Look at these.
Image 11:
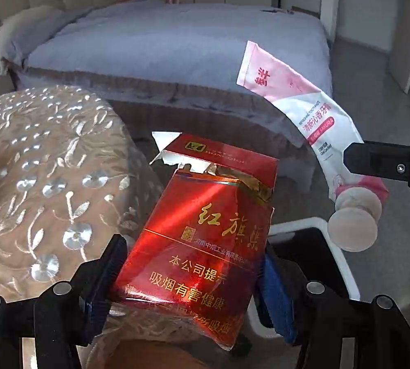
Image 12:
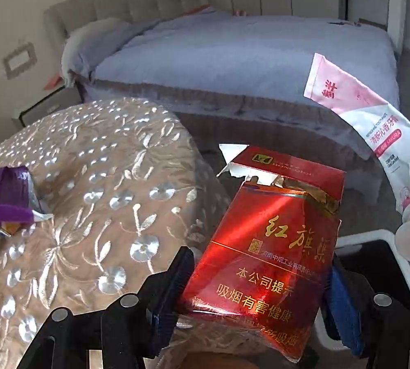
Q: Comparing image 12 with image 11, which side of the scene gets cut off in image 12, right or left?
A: right
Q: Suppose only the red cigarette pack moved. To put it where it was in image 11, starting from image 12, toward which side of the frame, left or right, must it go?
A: left
